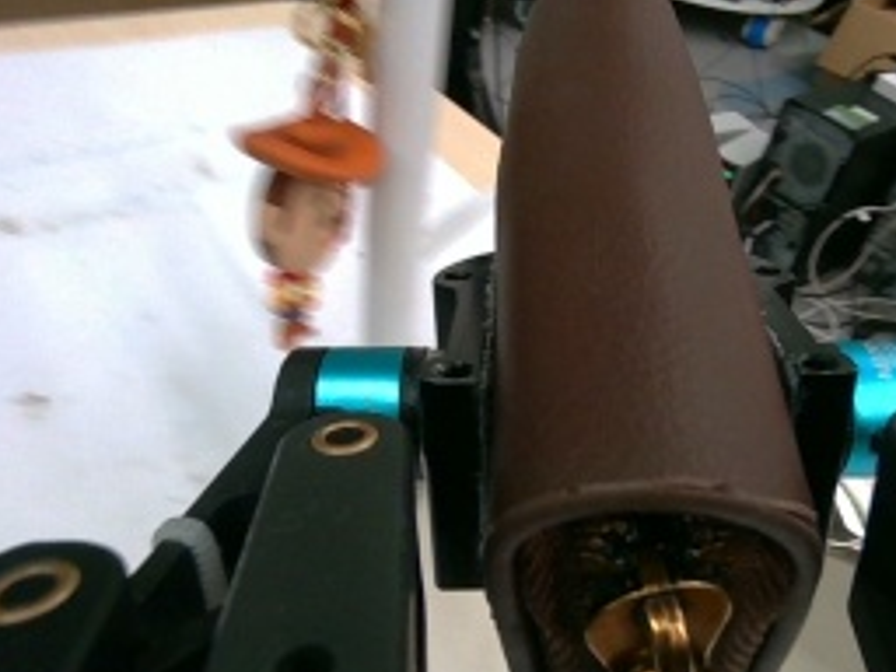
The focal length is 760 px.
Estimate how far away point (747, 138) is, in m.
1.760
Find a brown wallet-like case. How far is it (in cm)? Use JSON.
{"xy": [652, 540], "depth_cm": 7.2}
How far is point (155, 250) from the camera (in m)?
0.364
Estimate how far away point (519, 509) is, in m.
0.070
